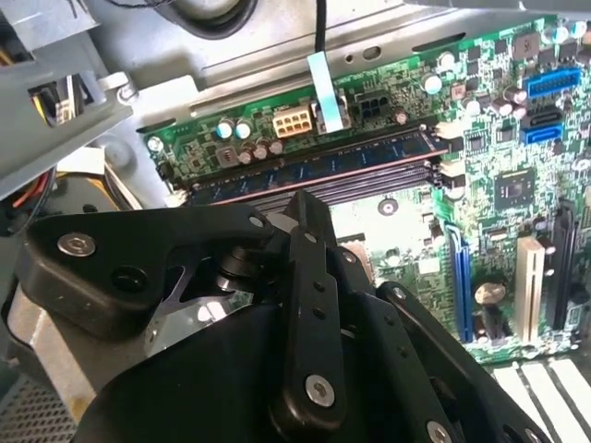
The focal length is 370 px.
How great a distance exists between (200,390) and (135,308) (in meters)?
0.02

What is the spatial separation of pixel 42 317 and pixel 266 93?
15.8cm

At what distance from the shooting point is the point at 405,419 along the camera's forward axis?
0.209 feet

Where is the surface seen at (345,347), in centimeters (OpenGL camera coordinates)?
(1.2, -3.0, -8.5)

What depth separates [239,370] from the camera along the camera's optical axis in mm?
68

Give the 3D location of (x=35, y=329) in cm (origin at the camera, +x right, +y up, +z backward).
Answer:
(-4.7, -2.0, -6.6)

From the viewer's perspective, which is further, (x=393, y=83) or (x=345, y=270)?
(x=393, y=83)

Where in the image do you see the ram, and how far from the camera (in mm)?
(314,165), 182 mm

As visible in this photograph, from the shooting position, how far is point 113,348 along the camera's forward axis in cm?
6.6

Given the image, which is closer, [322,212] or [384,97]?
[322,212]

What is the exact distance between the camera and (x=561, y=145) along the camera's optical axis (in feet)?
0.63

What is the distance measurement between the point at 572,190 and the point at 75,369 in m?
0.25

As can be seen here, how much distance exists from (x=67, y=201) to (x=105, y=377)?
217 mm

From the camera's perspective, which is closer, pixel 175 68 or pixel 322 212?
pixel 322 212

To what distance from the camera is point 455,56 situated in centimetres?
17.4

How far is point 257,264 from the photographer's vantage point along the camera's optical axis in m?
0.11

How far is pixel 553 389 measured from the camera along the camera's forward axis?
26.3cm

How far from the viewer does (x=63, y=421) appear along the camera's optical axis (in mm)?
168
